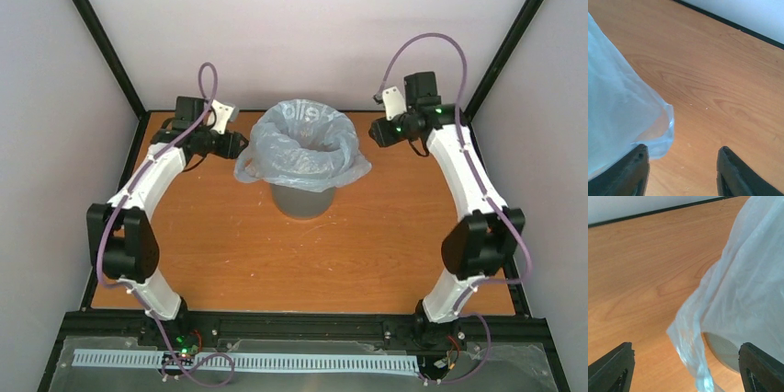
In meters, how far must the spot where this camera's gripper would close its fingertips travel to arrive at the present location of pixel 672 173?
0.252

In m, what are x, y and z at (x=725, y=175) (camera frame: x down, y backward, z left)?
(0.037, -0.077, -0.019)

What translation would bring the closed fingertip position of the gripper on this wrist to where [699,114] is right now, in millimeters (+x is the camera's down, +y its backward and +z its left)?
(3, -251, -30)

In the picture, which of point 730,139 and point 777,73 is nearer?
point 730,139

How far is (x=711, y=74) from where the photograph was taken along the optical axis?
370mm

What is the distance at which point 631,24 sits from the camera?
40.7cm

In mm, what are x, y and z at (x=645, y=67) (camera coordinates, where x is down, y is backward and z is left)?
(-73, -376, 95)

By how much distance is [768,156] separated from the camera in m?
0.324

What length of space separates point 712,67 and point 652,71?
0.454 feet

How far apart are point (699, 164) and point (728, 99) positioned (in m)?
0.150

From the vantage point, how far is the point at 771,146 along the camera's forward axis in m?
0.328

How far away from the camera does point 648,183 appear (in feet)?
1.025

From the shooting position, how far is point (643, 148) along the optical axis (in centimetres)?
8.4

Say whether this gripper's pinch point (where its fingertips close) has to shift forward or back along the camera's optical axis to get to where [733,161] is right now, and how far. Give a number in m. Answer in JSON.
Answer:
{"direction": "back", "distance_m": 0.023}

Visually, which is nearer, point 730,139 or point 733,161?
point 733,161

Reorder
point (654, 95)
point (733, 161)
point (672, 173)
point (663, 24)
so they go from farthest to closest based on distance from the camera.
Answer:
point (663, 24) → point (654, 95) → point (672, 173) → point (733, 161)

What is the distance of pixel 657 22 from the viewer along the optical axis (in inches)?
16.07

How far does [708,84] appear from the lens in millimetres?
364

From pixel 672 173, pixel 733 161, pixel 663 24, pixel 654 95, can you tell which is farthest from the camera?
pixel 663 24

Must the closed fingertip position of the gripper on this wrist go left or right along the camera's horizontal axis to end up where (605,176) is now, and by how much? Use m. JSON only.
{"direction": "left", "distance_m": 0.028}

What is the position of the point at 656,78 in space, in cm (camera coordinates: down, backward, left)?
(-4.6, -36.9, 6.8)

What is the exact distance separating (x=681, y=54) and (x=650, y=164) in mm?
253

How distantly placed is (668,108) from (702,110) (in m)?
0.075

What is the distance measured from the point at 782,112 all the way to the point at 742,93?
0.092 meters

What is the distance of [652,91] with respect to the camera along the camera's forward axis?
1.176 feet

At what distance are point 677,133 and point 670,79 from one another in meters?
0.122

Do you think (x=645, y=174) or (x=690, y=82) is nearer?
(x=645, y=174)
